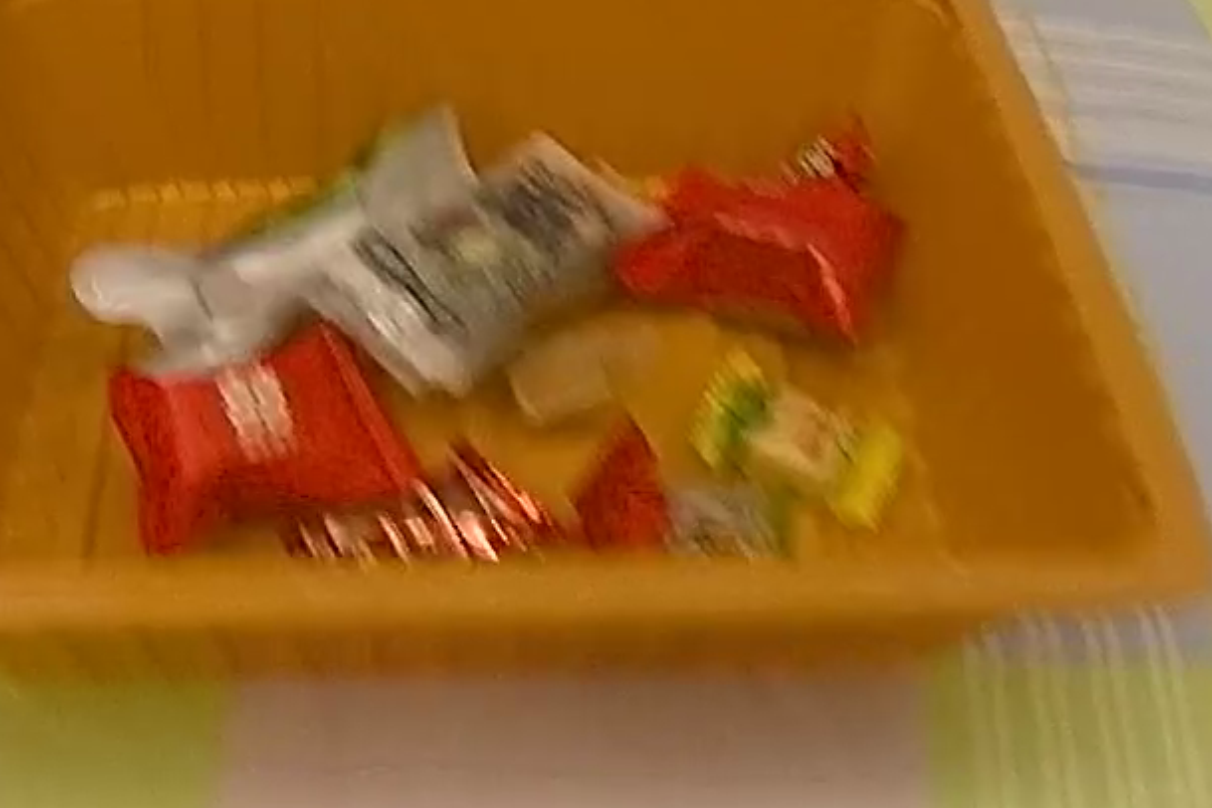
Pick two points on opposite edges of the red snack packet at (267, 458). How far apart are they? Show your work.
True size ≈ 3.4 cm
Opposite edges: (245, 365), (282, 516)
Size in pixels = sqrt((282 - 245)^2 + (516 - 365)^2) = 155 px
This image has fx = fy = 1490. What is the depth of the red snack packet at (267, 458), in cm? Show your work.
Distance from the camera = focal length * true size / size in pixels = 1490 * 3.4 / 155 = 32.7 cm
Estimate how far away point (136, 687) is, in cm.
29.8
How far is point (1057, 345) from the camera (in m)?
0.313
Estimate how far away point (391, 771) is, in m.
0.295
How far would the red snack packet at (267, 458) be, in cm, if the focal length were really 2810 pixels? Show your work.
Distance from the camera = focal length * true size / size in pixels = 2810 * 3.4 / 155 = 61.6 cm
